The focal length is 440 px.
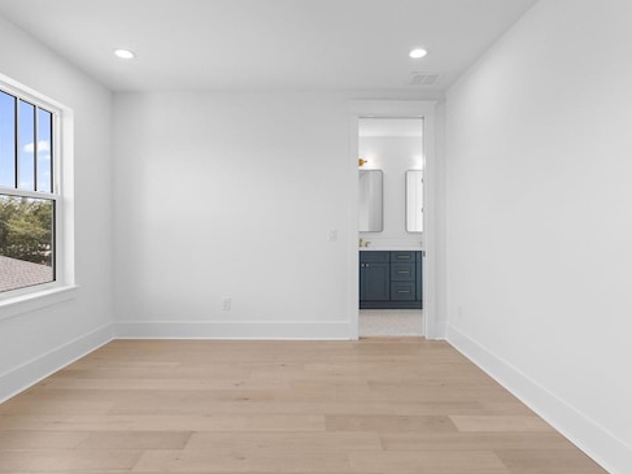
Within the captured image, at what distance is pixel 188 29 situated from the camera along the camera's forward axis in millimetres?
3053

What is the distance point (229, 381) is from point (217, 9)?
2577mm

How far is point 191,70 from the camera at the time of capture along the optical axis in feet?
12.7

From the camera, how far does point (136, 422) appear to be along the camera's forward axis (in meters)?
2.62

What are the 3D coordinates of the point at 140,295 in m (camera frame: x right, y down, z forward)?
(-1.81, 0.60, 4.58)

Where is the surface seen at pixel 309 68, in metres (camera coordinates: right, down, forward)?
(-0.06, -1.47, 3.82)

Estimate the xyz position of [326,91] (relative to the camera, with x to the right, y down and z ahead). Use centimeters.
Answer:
(10, -149, 450)

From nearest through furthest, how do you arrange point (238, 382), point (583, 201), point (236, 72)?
point (583, 201)
point (238, 382)
point (236, 72)

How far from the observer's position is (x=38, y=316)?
3339mm

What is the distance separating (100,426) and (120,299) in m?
2.21

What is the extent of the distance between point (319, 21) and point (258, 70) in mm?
1087

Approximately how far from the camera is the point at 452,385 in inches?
128

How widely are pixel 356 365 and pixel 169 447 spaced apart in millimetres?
1769

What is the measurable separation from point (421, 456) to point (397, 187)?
4.85 metres

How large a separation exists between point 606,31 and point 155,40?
2875 mm

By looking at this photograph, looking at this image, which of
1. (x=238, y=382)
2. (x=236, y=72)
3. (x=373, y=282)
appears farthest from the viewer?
(x=373, y=282)

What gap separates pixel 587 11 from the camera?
2.24 meters

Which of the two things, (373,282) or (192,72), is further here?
(373,282)

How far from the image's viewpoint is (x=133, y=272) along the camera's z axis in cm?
458

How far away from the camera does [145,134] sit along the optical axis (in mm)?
4526

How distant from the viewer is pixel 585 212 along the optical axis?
229 cm

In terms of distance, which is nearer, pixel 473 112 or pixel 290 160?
pixel 473 112

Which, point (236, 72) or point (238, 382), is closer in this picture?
point (238, 382)
